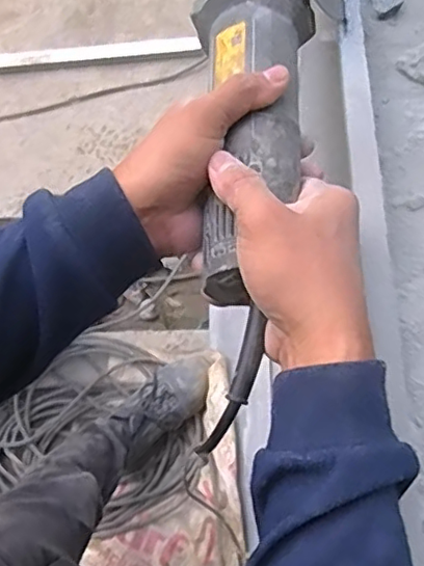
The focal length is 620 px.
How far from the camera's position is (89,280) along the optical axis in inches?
13.70

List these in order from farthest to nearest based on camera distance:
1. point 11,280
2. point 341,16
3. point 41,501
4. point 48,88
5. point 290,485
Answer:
point 48,88 → point 41,501 → point 341,16 → point 11,280 → point 290,485

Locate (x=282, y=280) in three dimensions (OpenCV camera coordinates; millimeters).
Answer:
(33, -1, 289)

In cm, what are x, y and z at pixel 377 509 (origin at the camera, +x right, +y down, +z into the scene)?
(7.1, 9.6, 26.2)

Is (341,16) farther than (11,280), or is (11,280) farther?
(341,16)

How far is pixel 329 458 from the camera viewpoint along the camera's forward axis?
0.265m

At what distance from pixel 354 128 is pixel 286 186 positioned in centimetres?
8.8

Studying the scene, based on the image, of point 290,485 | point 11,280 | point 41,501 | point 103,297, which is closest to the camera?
point 290,485

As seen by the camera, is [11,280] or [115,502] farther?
[115,502]

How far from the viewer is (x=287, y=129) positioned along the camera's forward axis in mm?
352

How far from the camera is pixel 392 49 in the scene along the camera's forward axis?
0.447 metres

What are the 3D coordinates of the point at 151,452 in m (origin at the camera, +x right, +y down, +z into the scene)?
(-0.127, 0.356, 1.302)

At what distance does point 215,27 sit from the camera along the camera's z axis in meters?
0.399

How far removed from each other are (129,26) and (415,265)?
148.4cm

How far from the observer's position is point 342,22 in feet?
1.374

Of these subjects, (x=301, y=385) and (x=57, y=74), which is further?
(x=57, y=74)

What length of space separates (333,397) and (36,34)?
1.690m

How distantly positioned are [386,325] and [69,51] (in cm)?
148.0

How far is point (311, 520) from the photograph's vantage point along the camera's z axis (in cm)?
26.6

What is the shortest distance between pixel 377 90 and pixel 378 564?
32.0 centimetres

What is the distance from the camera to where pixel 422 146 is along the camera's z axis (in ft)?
1.393

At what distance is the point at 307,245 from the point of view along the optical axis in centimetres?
29.2

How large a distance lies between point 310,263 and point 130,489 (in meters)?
1.087
